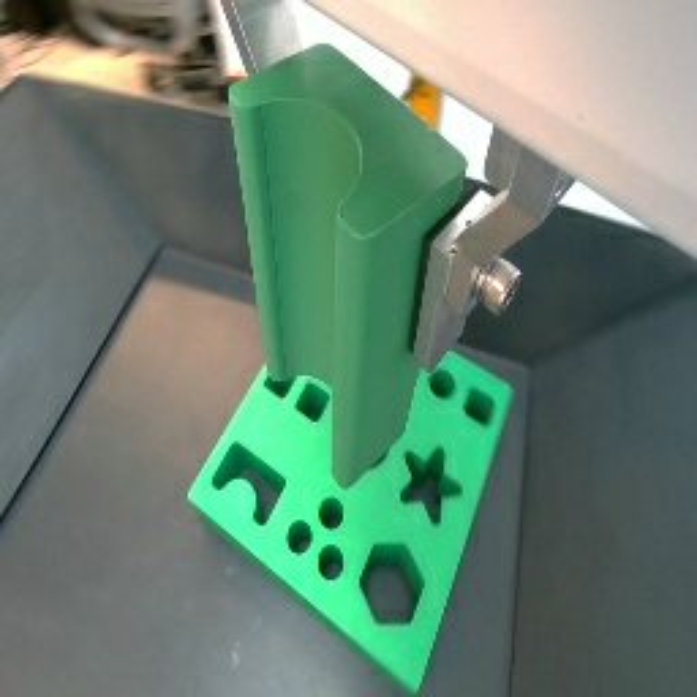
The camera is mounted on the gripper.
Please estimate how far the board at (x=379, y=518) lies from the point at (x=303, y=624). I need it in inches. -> ~4.0 in.
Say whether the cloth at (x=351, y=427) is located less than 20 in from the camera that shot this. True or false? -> I can't tell, because I don't see any cloth.
